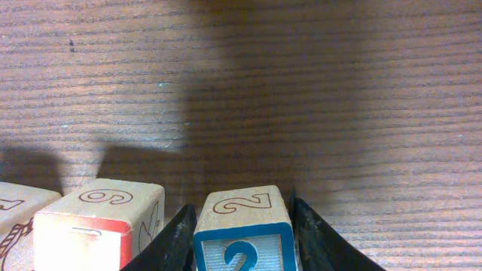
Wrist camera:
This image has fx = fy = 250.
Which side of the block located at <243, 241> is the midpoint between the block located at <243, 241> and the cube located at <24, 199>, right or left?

Left.

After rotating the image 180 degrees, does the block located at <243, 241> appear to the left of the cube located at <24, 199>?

Yes.

